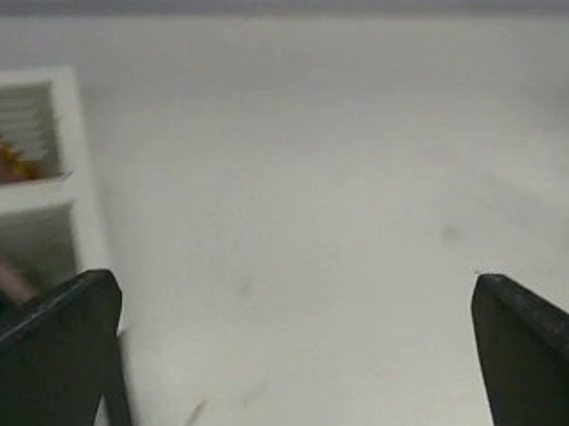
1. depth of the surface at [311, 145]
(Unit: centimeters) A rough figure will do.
63 cm
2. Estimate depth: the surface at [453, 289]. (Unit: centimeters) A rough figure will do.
59 cm
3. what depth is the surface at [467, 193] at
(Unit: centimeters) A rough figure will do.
64 cm
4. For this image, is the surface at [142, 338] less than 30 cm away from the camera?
no
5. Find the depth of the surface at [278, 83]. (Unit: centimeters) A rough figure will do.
66 cm
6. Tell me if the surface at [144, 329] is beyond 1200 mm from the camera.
no
